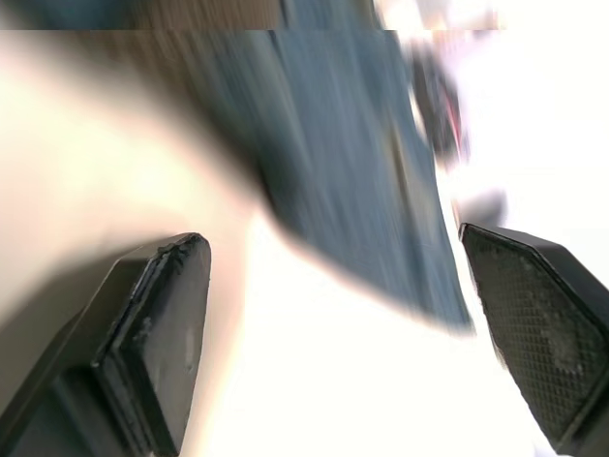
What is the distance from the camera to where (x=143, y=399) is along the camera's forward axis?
0.199 feet

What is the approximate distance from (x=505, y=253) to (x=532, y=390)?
27mm

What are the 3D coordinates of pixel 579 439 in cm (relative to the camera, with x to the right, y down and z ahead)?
(4.5, 3.5, 6.2)

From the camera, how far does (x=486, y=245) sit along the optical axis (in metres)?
0.084

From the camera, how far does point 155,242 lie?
0.291 feet

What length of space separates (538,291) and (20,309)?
3.69 inches

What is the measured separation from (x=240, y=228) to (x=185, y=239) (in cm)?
3.2

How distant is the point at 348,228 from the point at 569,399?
0.102m

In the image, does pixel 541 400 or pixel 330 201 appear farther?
pixel 330 201

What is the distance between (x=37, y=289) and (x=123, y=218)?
0.077 feet

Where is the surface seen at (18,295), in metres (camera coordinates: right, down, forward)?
(-0.052, 0.012, 0.069)

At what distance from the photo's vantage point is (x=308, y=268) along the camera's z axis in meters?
0.144

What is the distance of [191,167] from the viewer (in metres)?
0.105

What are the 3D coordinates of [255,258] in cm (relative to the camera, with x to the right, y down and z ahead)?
(-1.6, 1.0, 12.2)

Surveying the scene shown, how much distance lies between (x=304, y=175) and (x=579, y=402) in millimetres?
97

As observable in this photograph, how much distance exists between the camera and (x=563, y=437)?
0.210 ft

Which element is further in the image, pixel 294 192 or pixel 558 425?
pixel 294 192

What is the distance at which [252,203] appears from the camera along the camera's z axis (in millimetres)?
123

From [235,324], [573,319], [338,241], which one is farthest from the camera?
[338,241]

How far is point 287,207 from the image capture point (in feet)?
0.435

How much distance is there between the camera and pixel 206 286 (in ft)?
0.319

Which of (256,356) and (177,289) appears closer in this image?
(177,289)

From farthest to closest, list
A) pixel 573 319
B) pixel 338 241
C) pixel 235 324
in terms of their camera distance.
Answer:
pixel 338 241, pixel 235 324, pixel 573 319
